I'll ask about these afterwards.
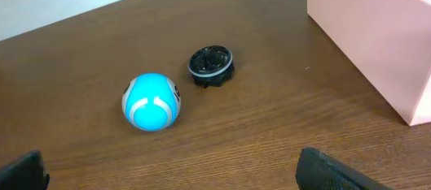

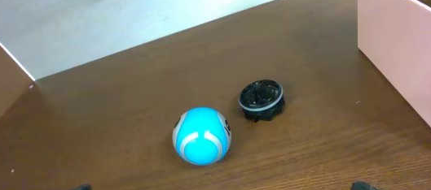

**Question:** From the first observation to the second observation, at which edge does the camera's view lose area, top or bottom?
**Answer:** bottom

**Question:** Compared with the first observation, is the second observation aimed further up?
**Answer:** yes

